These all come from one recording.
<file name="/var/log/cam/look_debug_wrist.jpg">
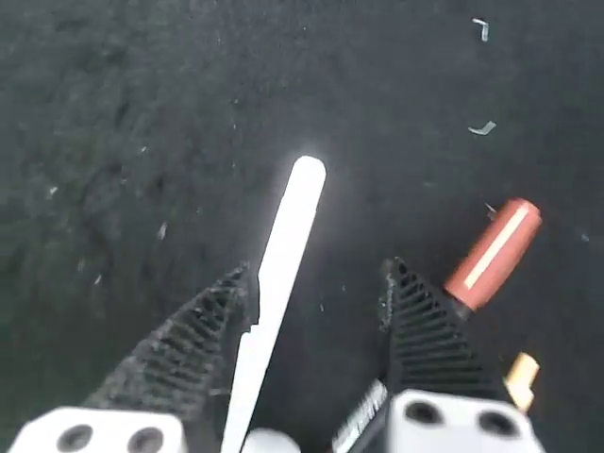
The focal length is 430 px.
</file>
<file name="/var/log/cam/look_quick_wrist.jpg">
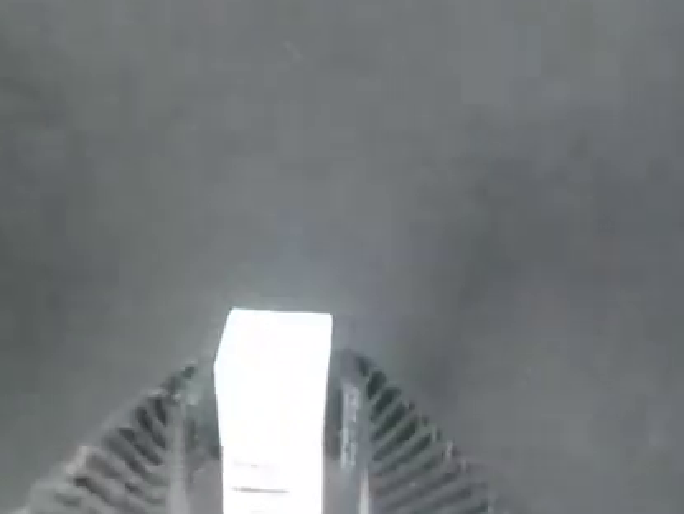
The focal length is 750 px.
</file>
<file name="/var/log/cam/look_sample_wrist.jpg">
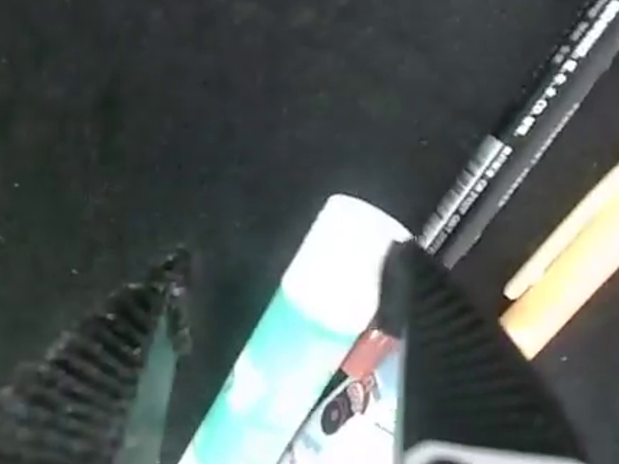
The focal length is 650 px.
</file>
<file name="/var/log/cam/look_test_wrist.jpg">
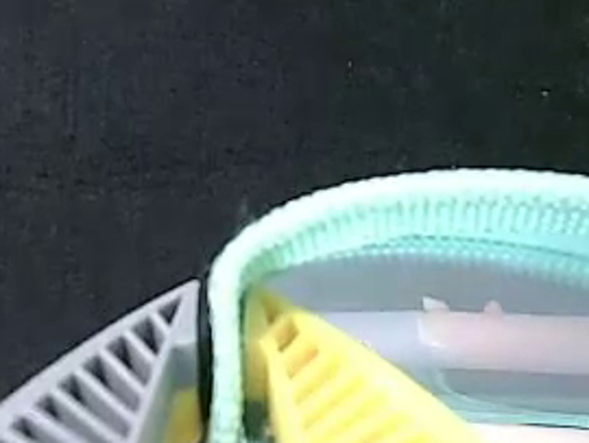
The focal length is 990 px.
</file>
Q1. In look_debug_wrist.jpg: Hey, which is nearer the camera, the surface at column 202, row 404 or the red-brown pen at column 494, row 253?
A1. the surface at column 202, row 404

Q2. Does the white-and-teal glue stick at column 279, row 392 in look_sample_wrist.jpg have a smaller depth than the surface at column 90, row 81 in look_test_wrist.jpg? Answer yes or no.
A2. yes

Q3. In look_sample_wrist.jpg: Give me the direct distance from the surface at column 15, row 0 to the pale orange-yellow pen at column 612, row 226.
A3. approximately 128 mm

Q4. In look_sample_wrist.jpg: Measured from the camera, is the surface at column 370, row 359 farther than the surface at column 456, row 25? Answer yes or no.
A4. yes

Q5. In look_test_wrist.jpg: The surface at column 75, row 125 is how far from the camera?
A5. approximately 294 mm

